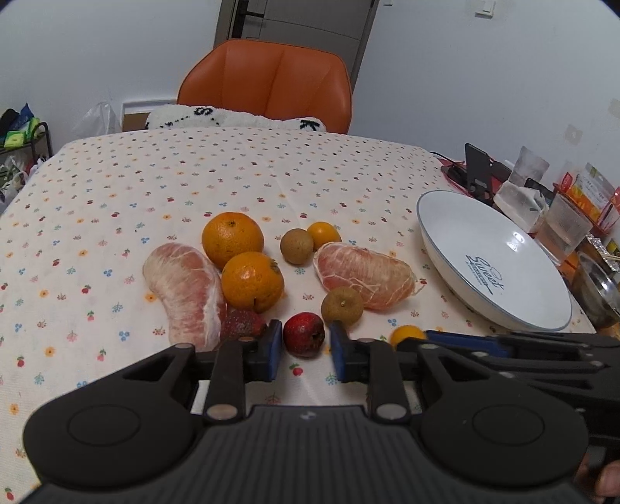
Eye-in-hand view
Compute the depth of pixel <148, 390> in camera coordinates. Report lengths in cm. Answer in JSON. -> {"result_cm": 6.0}
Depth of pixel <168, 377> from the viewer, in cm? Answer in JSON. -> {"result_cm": 7.1}
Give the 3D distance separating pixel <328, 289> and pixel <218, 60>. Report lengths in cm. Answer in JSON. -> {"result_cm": 76.5}
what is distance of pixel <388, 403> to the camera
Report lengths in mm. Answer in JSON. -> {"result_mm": 63}
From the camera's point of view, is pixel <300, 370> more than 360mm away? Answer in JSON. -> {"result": false}
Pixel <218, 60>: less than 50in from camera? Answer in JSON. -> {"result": true}
